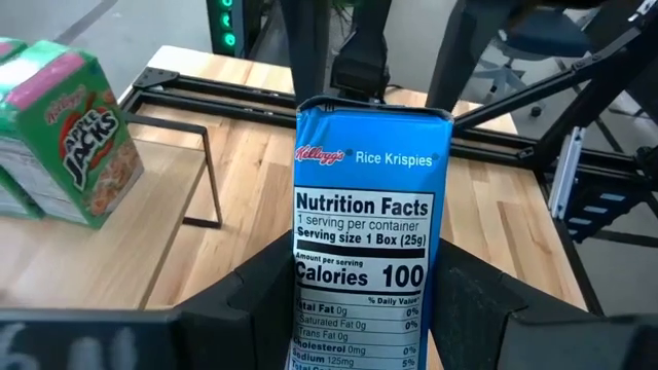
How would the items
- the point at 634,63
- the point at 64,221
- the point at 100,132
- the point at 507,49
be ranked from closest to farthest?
the point at 100,132 < the point at 64,221 < the point at 634,63 < the point at 507,49

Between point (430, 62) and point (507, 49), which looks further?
point (430, 62)

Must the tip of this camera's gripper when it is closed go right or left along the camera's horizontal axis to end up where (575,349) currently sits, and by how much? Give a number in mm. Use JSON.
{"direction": "right", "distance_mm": 23}

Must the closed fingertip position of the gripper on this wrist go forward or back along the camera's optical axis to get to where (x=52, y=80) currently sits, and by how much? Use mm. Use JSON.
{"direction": "forward", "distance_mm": 94}

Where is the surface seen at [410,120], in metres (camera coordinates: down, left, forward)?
(-0.016, -0.019, 0.080)

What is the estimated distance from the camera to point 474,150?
61.8 centimetres

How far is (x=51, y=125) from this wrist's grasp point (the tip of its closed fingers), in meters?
0.218

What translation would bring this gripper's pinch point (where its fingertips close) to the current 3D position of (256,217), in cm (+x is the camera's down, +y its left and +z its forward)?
(2.3, 11.7, 36.8)

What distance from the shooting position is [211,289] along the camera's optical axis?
0.066 meters

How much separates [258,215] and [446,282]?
16.59 inches

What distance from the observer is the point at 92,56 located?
22.5 cm

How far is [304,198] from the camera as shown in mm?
83

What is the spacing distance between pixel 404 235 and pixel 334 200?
0.064ft

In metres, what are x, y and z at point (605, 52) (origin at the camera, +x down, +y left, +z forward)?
(-0.188, -0.382, 0.460)

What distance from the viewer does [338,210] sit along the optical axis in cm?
8.2

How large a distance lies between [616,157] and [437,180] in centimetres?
79.1

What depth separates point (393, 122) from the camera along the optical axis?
80 mm

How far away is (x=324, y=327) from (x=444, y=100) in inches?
3.57

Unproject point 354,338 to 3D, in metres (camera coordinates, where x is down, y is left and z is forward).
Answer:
(0.039, -0.006, 0.086)

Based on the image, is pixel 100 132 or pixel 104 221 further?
pixel 104 221

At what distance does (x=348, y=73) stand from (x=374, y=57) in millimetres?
46

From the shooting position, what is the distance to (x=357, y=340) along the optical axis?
86 mm

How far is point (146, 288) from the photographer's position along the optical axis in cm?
25.3

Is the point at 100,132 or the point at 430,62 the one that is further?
the point at 430,62

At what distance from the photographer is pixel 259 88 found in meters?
0.626

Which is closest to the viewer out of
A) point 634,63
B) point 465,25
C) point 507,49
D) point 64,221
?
point 465,25

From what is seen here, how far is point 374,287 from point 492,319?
1.14 inches
